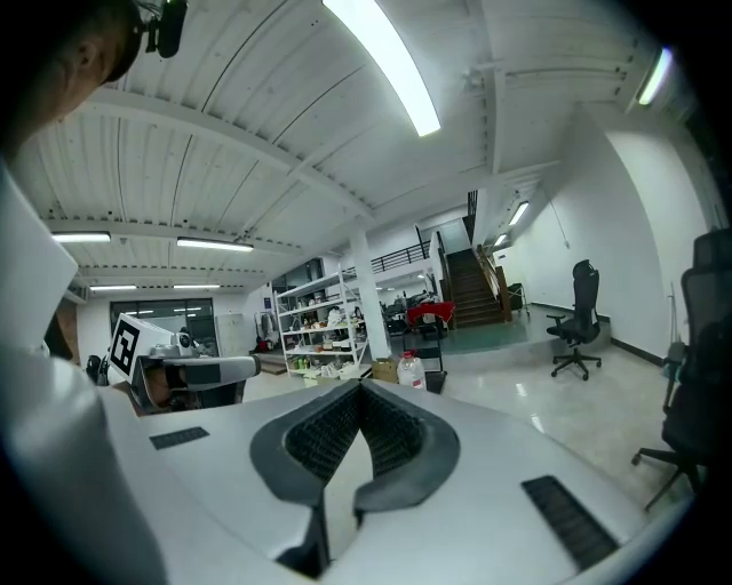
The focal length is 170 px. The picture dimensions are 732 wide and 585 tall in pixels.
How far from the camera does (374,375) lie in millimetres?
2679

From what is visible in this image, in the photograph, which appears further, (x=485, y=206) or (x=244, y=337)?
(x=244, y=337)

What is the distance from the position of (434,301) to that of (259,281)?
17.279 feet

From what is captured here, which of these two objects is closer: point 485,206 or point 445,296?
point 485,206

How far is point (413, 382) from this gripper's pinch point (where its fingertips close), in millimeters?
1700

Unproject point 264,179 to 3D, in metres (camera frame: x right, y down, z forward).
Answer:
(-1.138, -1.373, 1.643)

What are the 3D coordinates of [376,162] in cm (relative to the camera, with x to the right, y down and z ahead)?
(17.9, -161.0, 176.4)

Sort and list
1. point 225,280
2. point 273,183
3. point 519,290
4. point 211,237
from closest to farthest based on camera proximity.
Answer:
1. point 273,183
2. point 211,237
3. point 519,290
4. point 225,280

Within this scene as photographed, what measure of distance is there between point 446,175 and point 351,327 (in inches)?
106.20

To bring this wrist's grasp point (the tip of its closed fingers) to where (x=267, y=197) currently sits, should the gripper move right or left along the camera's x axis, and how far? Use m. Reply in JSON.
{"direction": "left", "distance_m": 1.253}

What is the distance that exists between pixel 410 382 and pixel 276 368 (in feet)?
12.55

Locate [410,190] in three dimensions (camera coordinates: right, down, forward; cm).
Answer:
(75.0, -166.5, 239.4)

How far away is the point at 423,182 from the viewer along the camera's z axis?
221.7cm

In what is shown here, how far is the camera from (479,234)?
453.6cm

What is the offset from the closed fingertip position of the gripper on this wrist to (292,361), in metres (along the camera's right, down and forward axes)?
(-1.526, 1.378, 3.420)

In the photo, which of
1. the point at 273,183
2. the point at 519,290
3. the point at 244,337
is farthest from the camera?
the point at 244,337

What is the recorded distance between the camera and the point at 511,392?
1350 millimetres

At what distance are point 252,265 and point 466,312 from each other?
586.1cm

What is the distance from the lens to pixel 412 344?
11.854 feet

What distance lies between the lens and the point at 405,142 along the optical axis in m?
1.48

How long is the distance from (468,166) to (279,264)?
4.64 meters

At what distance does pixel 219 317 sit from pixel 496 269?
26.517ft

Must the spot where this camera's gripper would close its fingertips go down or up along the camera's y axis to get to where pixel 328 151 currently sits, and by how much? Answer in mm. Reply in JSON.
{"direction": "up", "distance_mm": 1578}

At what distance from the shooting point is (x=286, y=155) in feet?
4.50

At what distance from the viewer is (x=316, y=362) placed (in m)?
3.57

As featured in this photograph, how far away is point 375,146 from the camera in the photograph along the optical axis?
4.978 ft

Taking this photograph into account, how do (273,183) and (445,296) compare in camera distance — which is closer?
(273,183)
